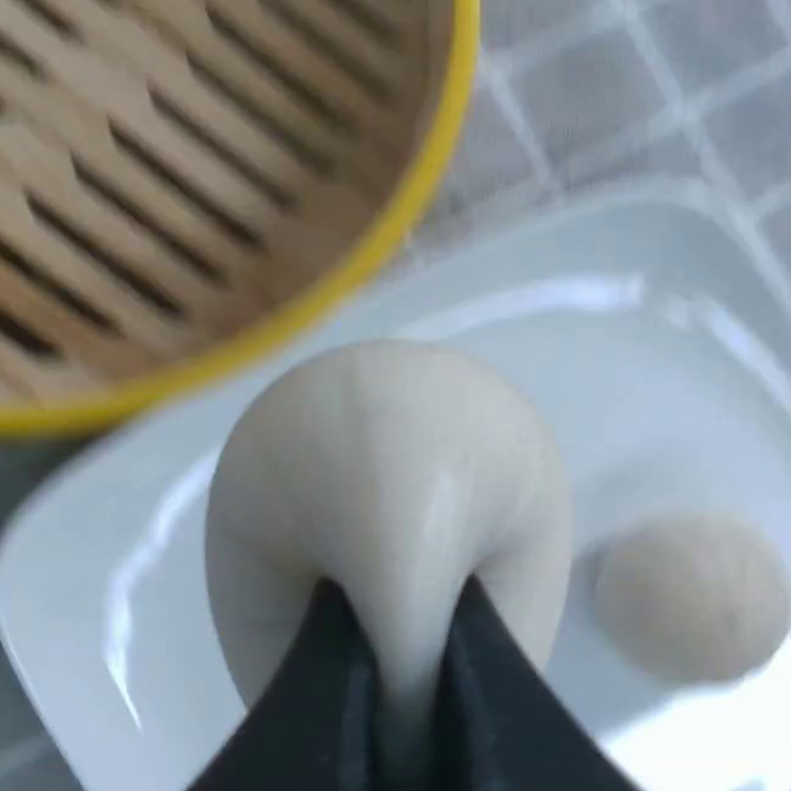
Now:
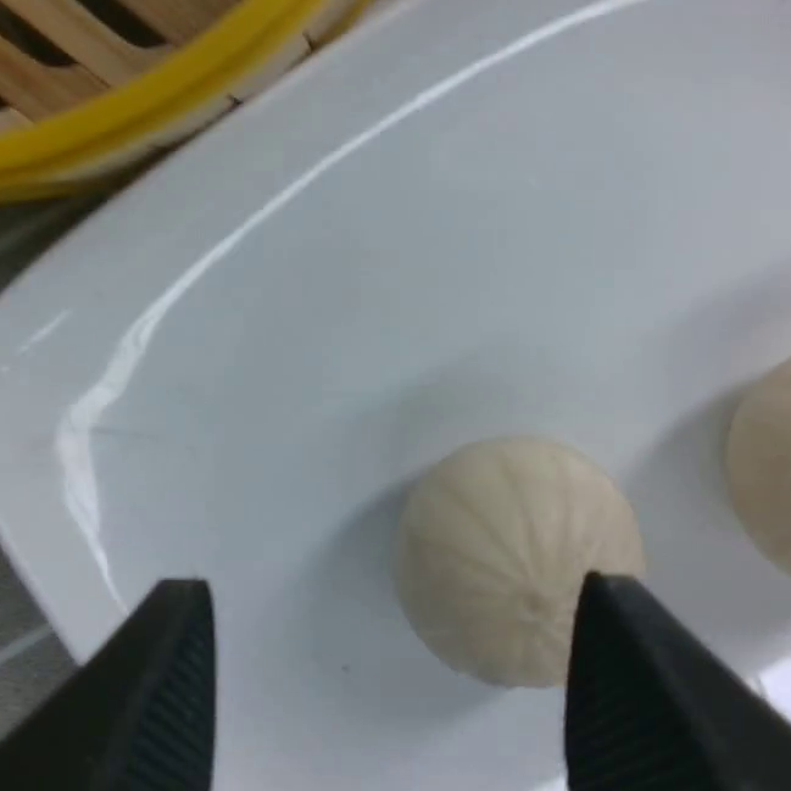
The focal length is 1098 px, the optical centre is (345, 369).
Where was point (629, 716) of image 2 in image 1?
on the gripper
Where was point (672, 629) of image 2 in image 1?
on the gripper
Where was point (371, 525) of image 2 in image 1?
hidden
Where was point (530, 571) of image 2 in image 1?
hidden
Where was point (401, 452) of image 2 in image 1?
hidden
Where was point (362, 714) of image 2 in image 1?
out of view
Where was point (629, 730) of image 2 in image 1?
on the gripper
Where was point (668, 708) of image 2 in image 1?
on the gripper
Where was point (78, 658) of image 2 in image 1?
on the gripper
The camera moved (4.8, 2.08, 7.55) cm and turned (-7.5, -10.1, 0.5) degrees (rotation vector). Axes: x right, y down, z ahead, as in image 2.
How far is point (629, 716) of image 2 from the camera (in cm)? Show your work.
In image 1: it moves with the camera, so can't triangulate
Depth ≈ 10.8 cm
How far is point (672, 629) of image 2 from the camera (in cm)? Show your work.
In image 1: it moves with the camera, so can't triangulate
Depth ≈ 10.4 cm
